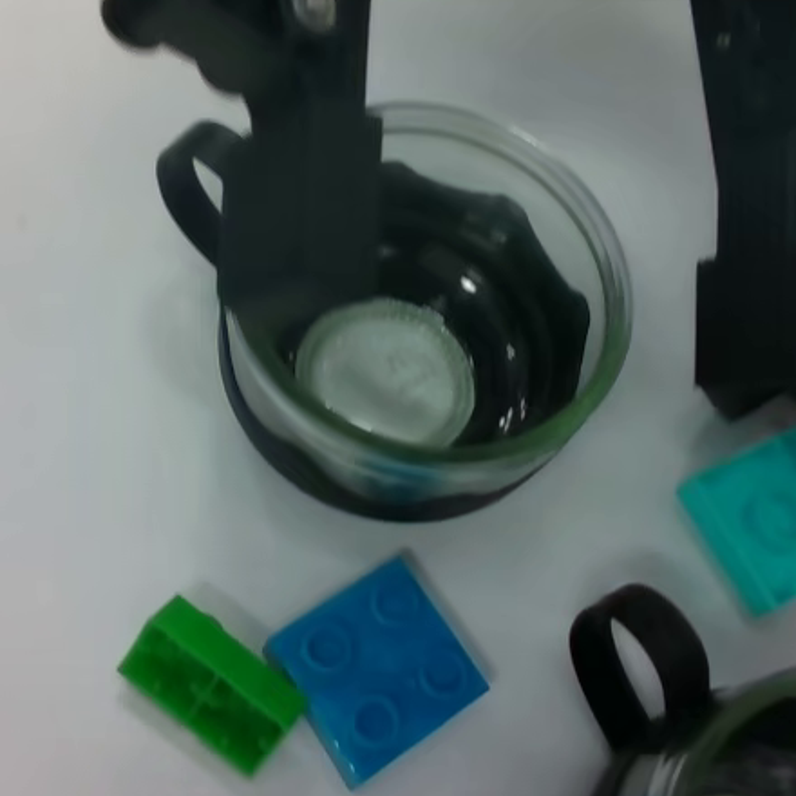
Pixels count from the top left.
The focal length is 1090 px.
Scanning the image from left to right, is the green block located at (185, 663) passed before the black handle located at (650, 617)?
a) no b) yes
b
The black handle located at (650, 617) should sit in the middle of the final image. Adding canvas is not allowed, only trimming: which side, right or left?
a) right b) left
b
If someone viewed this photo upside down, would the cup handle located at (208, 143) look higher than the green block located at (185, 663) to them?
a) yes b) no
b
